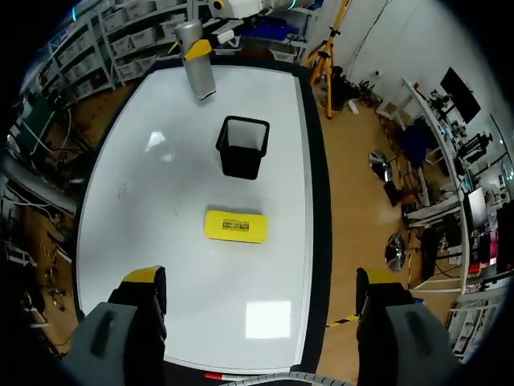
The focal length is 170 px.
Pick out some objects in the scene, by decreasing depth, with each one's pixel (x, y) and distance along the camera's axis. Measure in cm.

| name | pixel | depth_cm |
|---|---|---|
| metal stool | [380, 164] | 145.0 |
| metal stool | [395, 248] | 118.9 |
| yellow whiteboard eraser | [218, 225] | 28.3 |
| white desk | [233, 308] | 26.3 |

